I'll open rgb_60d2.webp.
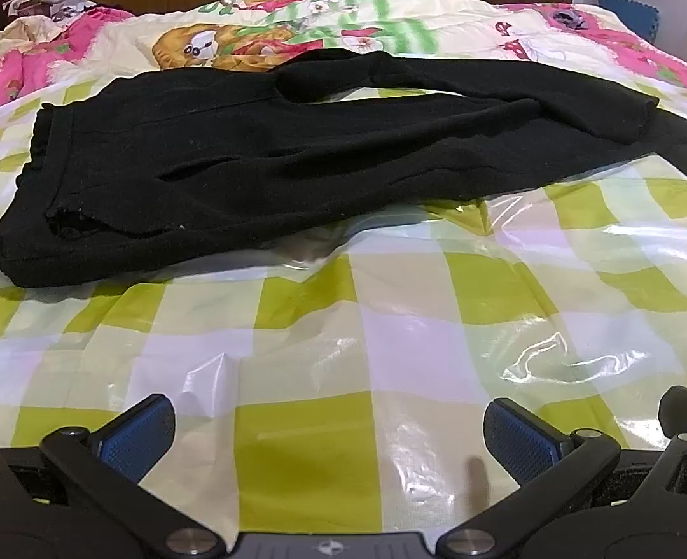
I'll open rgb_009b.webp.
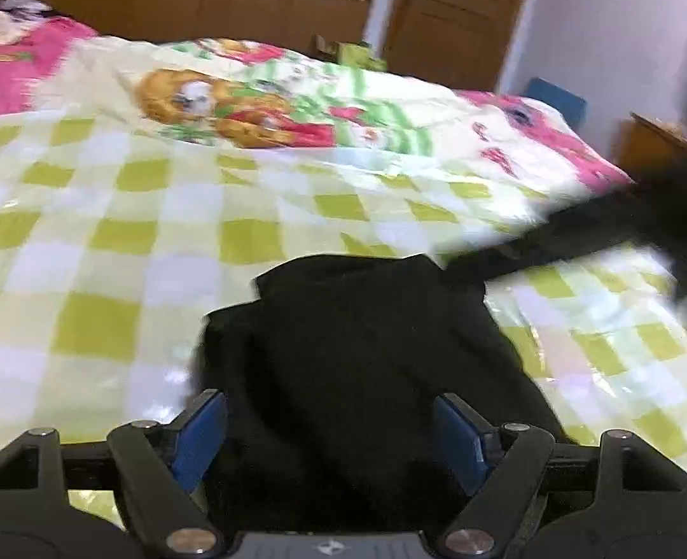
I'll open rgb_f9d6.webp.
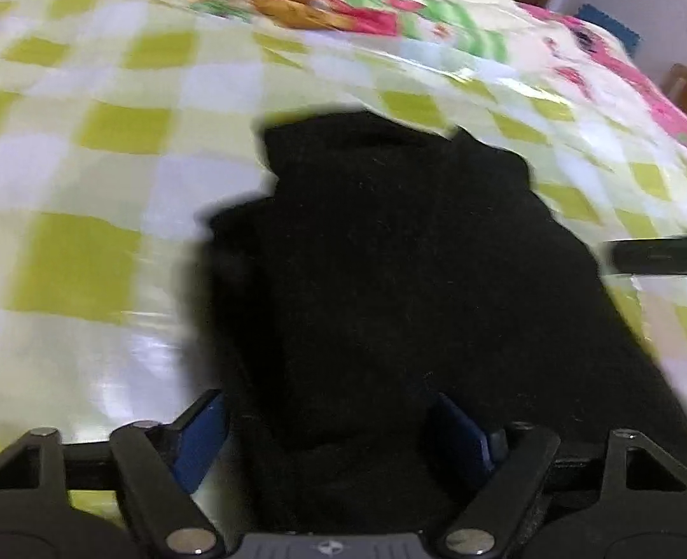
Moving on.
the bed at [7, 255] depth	170 millimeters
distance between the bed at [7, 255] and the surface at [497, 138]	369 millimeters
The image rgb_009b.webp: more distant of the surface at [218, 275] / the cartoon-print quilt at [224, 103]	the cartoon-print quilt at [224, 103]
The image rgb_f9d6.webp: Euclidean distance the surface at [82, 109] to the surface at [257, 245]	182 millimeters
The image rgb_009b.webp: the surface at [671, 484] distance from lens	66 millimeters
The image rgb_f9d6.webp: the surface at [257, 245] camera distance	170 millimeters
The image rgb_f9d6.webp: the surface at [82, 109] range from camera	251 millimeters
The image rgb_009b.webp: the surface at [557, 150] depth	1066 millimeters
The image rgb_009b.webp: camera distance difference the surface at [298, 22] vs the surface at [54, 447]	1930 millimeters
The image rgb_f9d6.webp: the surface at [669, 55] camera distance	1734 millimeters
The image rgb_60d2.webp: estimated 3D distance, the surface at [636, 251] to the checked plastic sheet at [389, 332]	214 millimeters
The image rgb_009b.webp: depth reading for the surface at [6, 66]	610 millimeters
